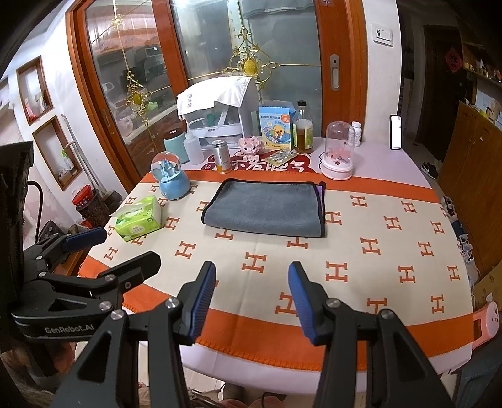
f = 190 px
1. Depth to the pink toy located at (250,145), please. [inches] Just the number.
25.4
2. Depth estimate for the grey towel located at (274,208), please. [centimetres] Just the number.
48.2
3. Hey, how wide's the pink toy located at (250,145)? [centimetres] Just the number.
7.7
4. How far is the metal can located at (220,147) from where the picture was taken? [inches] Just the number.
23.0
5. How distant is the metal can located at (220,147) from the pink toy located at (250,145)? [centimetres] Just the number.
11.8
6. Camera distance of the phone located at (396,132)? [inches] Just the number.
23.9
